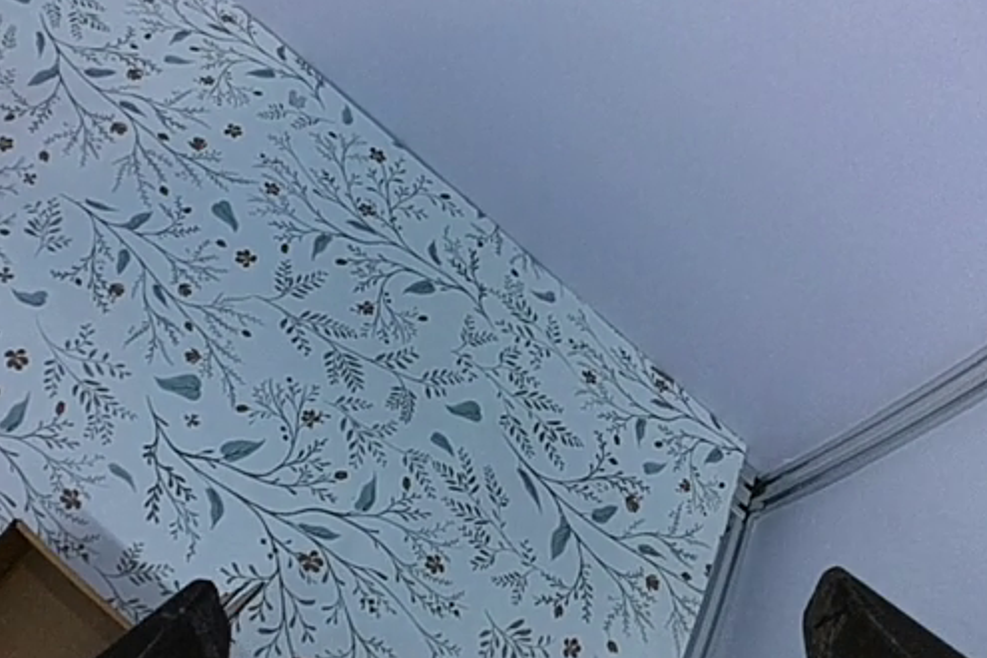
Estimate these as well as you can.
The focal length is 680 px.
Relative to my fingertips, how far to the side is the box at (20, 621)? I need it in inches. Estimate: 11.2 in left.
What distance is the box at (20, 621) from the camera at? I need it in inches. 11.4 in.
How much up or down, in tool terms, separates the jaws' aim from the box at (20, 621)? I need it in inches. Roughly 8.6 in down.
